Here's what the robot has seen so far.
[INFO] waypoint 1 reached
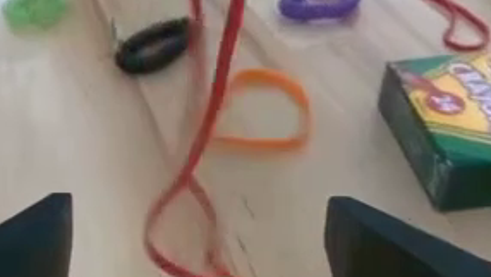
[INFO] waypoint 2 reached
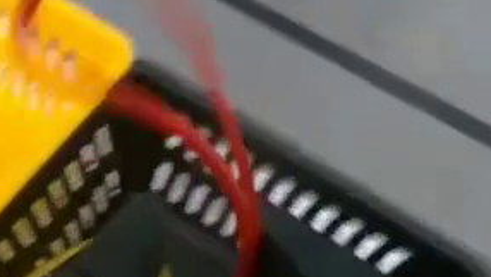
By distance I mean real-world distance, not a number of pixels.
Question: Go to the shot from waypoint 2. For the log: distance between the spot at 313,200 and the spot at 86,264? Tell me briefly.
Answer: About 9.5cm, straight-line.

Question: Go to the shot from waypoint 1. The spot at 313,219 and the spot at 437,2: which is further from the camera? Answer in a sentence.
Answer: The spot at 437,2 is further.

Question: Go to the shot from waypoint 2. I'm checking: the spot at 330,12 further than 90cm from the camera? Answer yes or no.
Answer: yes

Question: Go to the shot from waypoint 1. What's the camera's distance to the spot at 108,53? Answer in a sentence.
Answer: That's 34.6cm.

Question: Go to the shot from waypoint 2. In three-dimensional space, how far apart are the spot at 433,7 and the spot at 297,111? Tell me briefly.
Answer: Best guess: 59.8cm.

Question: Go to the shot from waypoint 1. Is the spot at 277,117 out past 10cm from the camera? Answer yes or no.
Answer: yes

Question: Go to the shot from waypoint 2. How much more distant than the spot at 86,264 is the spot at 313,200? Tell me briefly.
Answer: About 8.7cm further away.

